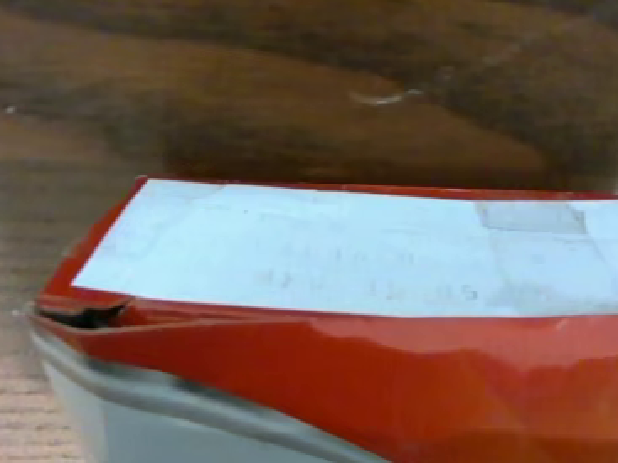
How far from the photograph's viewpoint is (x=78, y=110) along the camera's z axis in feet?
0.243

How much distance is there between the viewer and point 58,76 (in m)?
0.072

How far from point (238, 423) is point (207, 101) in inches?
1.59

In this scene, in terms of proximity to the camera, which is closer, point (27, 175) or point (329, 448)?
point (329, 448)

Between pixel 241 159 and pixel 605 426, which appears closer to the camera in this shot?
pixel 605 426

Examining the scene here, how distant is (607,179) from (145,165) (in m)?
0.065

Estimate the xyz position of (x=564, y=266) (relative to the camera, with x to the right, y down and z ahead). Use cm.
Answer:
(2.9, 0.4, 5.9)

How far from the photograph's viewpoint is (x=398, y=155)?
0.247 feet

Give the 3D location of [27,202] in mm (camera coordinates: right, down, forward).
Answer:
(-38, -4, 80)

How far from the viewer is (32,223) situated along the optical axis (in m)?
0.082

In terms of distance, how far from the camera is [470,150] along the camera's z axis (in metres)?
0.074

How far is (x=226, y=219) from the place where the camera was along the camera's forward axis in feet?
0.216

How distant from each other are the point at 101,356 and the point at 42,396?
0.164 ft

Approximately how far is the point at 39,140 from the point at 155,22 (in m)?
0.022

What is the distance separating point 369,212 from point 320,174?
1.4cm

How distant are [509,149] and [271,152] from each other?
3.3cm

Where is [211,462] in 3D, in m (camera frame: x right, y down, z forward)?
(-0.010, 0.023, 0.056)

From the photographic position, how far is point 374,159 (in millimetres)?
75

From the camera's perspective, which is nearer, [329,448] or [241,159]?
[329,448]

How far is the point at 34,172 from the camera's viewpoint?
7.8 cm

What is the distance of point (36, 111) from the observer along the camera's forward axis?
0.074m
